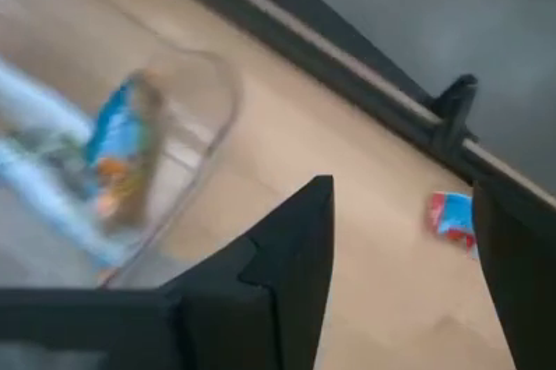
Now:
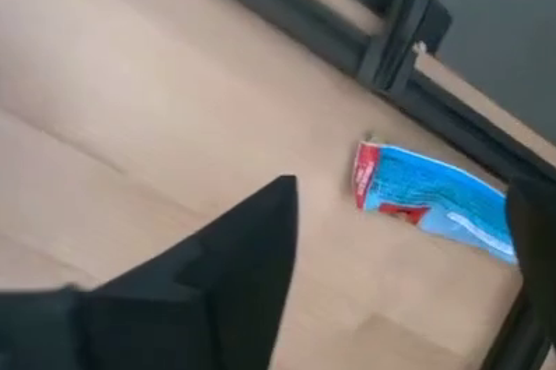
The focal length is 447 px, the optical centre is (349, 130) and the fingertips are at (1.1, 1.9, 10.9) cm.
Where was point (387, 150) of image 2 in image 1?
[450, 195]
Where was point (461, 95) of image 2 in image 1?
[494, 164]
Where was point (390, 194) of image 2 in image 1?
[454, 226]
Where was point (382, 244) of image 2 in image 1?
[450, 263]
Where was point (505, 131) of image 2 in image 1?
[525, 187]
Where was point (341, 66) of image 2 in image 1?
[419, 145]
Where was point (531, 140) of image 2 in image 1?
[545, 197]
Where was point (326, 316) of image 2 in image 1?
[412, 316]
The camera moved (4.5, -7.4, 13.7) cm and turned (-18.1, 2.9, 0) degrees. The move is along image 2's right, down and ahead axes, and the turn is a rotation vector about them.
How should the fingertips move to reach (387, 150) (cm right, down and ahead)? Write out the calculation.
In image 1: (450, 195)
Lens distortion: small
With the camera's turn undone = (450, 195) rotated by (18.1, -2.9, 0) degrees = (427, 53)
Shift in y = 53 - 150 = -97 px
Pixels from centre = 53 - 130 = -77 px
Depth = (focal length * move down - pixels from centre * move ahead) / shift = (447 * (-7.4) - (-77) * 13.7) / (-97) = (-3307.8 - (-1054.9)) / (-97) = -2252.9 / (-97) = 23.2 cm
Right of the camera = (x - centre x) * depth / focal length = (387 - 349) * 23.2 / 447 = 2.0 cm
Down from the camera = (y - centre y) * depth / focal length = (150 - 130) * 23.2 / 447 = 1.0 cm
Offset = (right, down, depth) - fingertips = (2.0, 1.0, 23.2) - (1.1, 1.9, 10.9) = (0.9, -0.9, 12.3) cm
Would the fingertips close on that exact spot? no
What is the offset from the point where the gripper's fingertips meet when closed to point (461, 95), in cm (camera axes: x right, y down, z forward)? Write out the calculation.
In image 1: (494, 164)
Lens distortion: small
With the camera's turn undone = (494, 164) rotated by (18.1, -2.9, 0) degrees = (473, 21)
Shift in y = 21 - 95 = -74 px
Pixels from centre = 21 - 130 = -109 px
Depth = (focal length * move down - pixels from centre * move ahead) / shift = (447 * (-7.4) - (-109) * 13.7) / (-74) = (-3307.8 - (-1493.3)) / (-74) = -1814.5 / (-74) = 24.5 cm
Right of the camera = (x - centre x) * depth / focal length = (461 - 349) * 24.5 / 447 = 6.1 cm
Down from the camera = (y - centre y) * depth / focal length = (95 - 130) * 24.5 / 447 = -1.9 cm
Offset = (right, down, depth) - fingertips = (6.1, -1.9, 24.5) - (1.1, 1.9, 10.9) = (5.0, -3.8, 13.6) cm
Would the fingertips close on that exact spot? no
